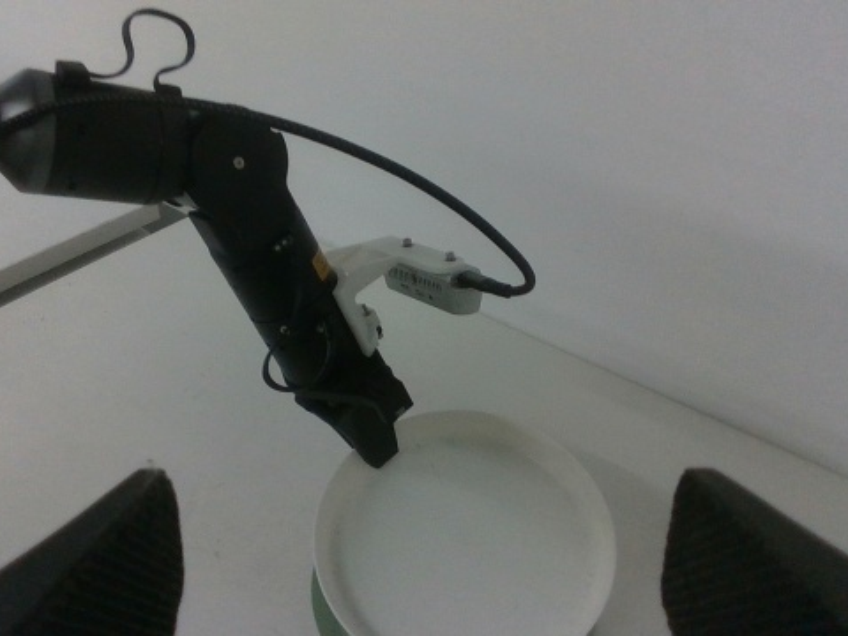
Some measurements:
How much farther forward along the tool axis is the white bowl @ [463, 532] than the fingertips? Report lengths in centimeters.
34.2
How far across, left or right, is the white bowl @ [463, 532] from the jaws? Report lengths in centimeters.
right: 4.7
